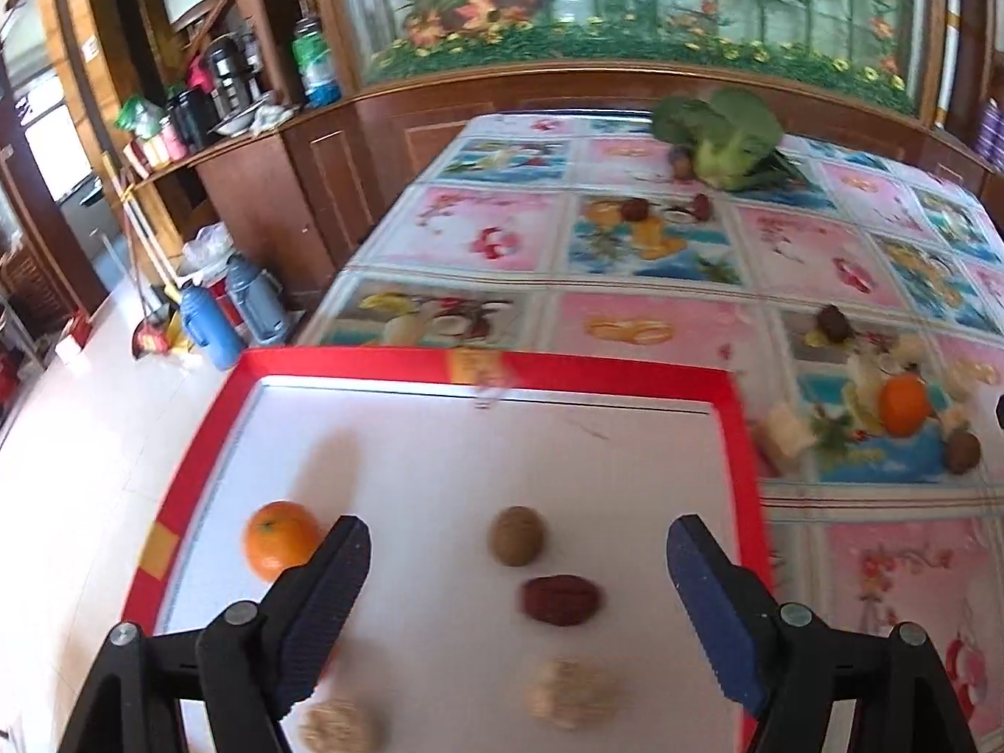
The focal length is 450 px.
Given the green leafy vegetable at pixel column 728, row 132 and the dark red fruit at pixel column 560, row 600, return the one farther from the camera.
The green leafy vegetable is the farther one.

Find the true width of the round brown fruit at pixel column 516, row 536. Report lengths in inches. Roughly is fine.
Something like 1 inch.

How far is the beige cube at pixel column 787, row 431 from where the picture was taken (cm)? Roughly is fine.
18 centimeters.

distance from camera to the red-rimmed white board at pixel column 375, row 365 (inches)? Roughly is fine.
The depth is 9 inches.

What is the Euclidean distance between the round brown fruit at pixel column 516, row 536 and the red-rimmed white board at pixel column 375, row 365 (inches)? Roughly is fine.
That's roughly 5 inches.

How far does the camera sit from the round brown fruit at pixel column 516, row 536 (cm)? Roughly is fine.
16 centimeters from the camera.

